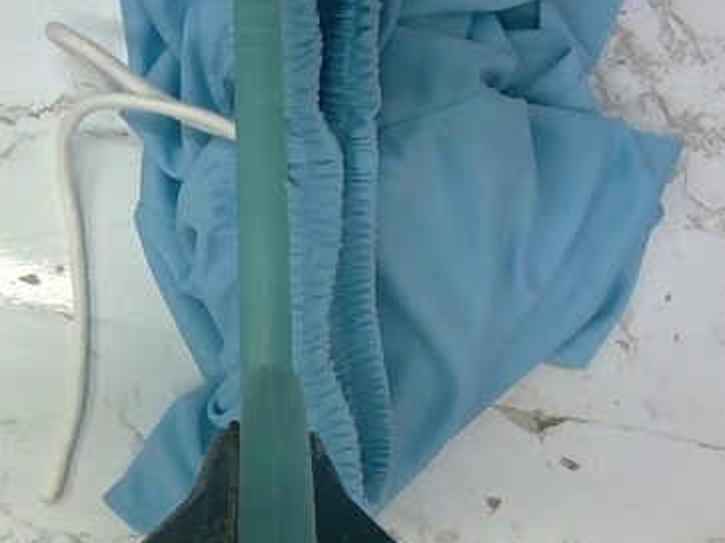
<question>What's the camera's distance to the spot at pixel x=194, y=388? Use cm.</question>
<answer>Depth: 36.4 cm.</answer>
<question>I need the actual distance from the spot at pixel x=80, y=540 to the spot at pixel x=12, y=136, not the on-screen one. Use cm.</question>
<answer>19.4 cm or so.</answer>
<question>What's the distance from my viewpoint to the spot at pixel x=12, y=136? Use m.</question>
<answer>Depth: 0.328 m.</answer>
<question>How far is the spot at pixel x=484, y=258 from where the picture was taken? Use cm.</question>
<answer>Around 34.0 cm.</answer>
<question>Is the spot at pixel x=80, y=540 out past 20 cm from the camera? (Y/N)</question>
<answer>Y</answer>
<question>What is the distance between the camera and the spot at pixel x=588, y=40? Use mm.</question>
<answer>Around 375 mm.</answer>
